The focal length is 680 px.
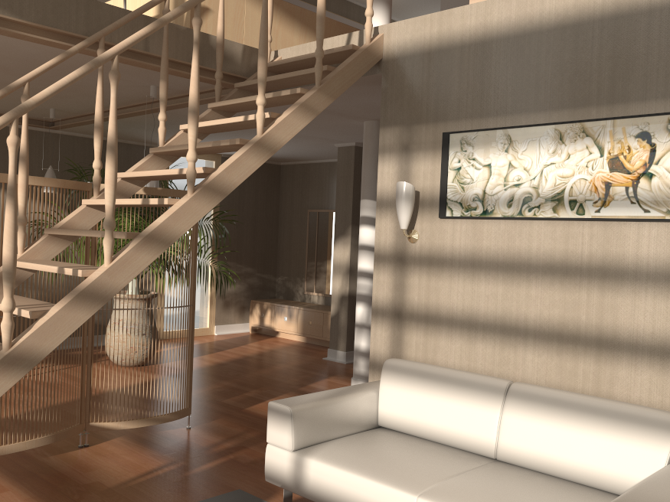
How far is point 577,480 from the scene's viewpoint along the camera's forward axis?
2831 mm

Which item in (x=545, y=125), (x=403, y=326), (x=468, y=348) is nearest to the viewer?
(x=545, y=125)

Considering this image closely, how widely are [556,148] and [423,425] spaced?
1.53 m

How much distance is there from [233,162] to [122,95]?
2.69m

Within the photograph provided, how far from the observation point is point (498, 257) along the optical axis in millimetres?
3658

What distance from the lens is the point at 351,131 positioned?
6569mm

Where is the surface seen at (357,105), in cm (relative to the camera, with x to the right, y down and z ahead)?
(17, -113, 527)

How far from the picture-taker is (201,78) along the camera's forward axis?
455 cm

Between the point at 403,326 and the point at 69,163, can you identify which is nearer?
the point at 403,326

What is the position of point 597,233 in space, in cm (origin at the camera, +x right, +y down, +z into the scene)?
(126, -9, 330)

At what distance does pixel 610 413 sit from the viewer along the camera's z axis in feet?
9.23

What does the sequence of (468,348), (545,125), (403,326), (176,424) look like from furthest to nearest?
(176,424) > (403,326) > (468,348) > (545,125)

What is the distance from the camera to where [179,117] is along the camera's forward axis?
6149mm

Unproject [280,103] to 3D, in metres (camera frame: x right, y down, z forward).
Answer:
(-0.33, -0.90, 4.15)

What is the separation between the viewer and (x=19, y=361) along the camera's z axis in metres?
2.66

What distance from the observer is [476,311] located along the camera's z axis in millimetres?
3746

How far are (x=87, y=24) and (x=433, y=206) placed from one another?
2.27m

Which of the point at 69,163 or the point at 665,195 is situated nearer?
the point at 665,195

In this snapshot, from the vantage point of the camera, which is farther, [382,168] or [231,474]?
[382,168]

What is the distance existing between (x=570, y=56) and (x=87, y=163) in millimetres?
5764

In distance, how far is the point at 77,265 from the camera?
3259mm

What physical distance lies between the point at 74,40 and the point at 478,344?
114 inches

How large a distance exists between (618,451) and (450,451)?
2.46 ft
